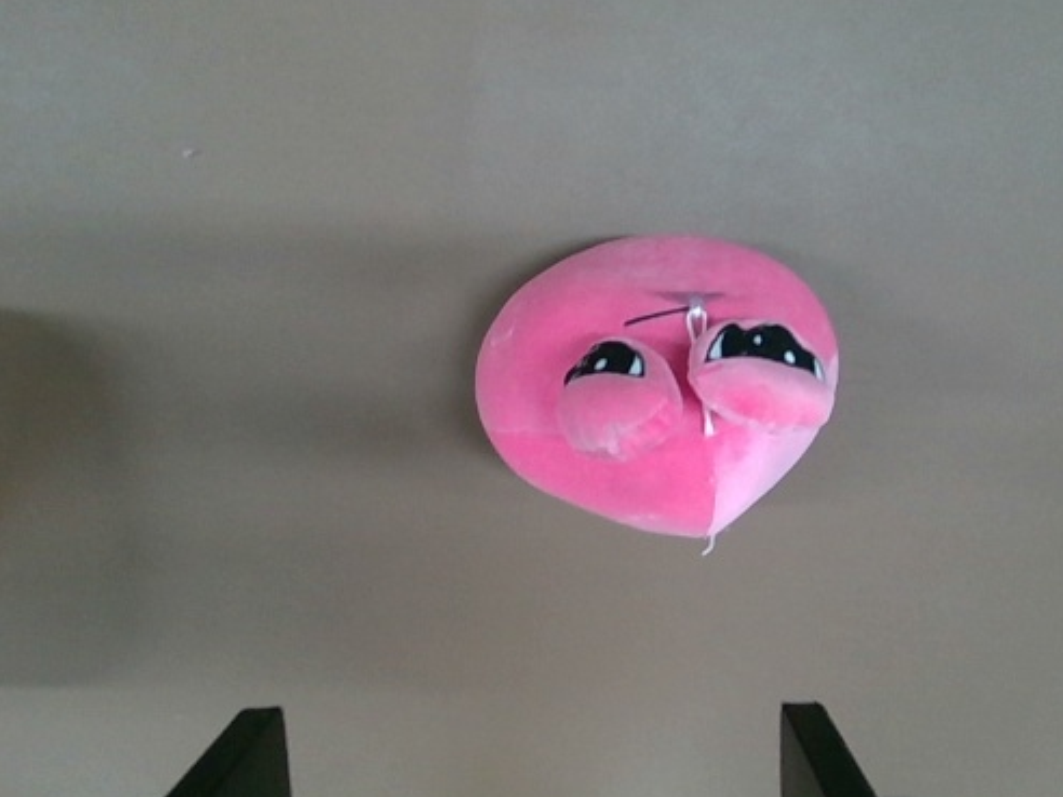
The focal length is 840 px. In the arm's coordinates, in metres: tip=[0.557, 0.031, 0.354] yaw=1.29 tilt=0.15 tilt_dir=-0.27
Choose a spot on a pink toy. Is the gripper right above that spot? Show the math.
Pink toy: pixel (655, 376)
Going straight down, the gripper lands at: (558, 437)
Error right in the image ≈ 0.039 m
Error up in the image ≈ 0.028 m
Image right, in the arm's axes = (cos(yaw), sin(yaw)) = (cos(1.29), sin(1.29)) = (0.277, 0.961)
Image up, in the arm's axes = (-sin(yaw), cos(yaw)) = (-0.961, 0.277)
Move = error right · image right + error up · image up = 0.039 · (0.277, 0.961) + 0.028 · (-0.961, 0.277) = (-0.016, 0.045) m
New position = tip + move = (0.557, 0.031) + (-0.016, 0.045) = (0.541, 0.076) m
Length of the move = √((-0.016)² + 0.045²) = 0.048 m
Lined up (within 0.02 m)? 0.048 ≥ 0.02, so no
